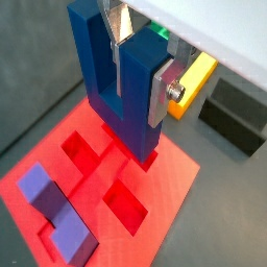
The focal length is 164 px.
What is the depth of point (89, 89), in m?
0.22
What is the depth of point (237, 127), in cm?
31.8
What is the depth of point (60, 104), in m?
0.39
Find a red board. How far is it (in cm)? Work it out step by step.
Pixel: (172, 172)
Edge pixels: (23, 160), (166, 233)
Apparent span = sqrt((166 - 23)**2 + (233 - 160)**2) = 161 px
True span ~ 24.1 cm
Depth = focal length * true span / apparent span = 164 * 24.1 / 161 = 24.5 cm
